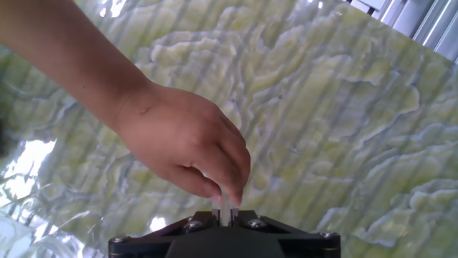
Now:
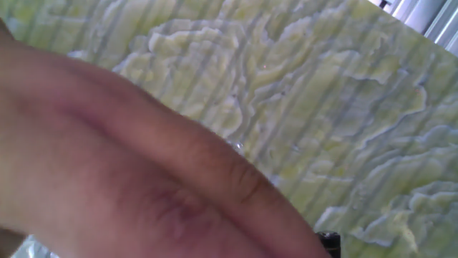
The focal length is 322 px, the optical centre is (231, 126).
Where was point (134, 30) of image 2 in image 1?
[138, 42]
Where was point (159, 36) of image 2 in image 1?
[161, 47]
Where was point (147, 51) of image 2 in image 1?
[150, 61]
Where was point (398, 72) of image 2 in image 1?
[390, 74]
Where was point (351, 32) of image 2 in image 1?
[342, 37]
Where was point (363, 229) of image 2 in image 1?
[366, 230]
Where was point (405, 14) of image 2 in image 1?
[392, 20]
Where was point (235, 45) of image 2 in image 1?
[233, 53]
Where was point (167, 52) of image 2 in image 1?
[168, 62]
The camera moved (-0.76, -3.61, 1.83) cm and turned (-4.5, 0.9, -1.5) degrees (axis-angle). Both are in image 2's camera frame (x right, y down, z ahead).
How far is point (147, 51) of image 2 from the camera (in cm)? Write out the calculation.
In image 1: (150, 61)
Lens distortion: small
Corrected for the turn = (150, 61) rotated by (4.5, -0.9, 1.5) degrees = (145, 32)
Shift in y = 32 − 51 = -19 px
Pixels from centre = 32 − 126 = -94 px
Depth = (focal length × move down − pixels from centre × move ahead) / shift = (322 × (-3.61) − (-94) × 1.83) / (-19) = (-1162.42 − (-172.02)) / (-19) = -990.4 / (-19) = 52.1 cm
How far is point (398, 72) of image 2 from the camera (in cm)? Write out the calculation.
In image 1: (390, 74)
Lens distortion: small
Corrected for the turn = (390, 74) rotated by (4.5, -0.9, 1.5) degrees = (388, 52)
Shift in y = 52 − 72 = -20 px
Pixels from centre = 52 − 126 = -74 px
Depth = (focal length × move down − pixels from centre × move ahead) / shift = (322 × (-3.61) − (-74) × 1.83) / (-20) = (-1162.42 − (-135.42)) / (-20) = -1027 / (-20) = 51.4 cm
